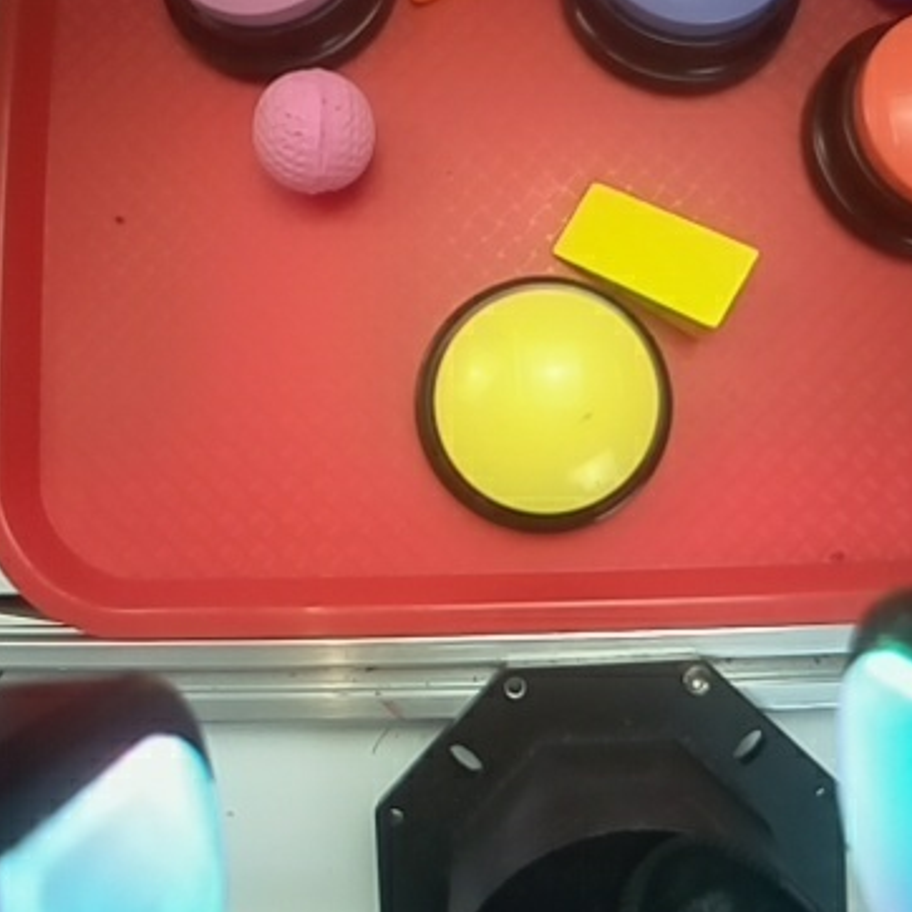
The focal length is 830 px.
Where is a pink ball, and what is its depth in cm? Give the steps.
Location: (316, 129)
Opposite edges: (313, 69), (313, 195)
Apparent span = 195 - 69 = 126 px
Real span ~ 4.2 cm
Depth = focal length * real span / apparent span = 830 * 4.2 / 126 = 27.7 cm
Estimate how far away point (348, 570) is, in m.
0.292
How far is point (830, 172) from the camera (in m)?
0.295
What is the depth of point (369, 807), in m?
0.284
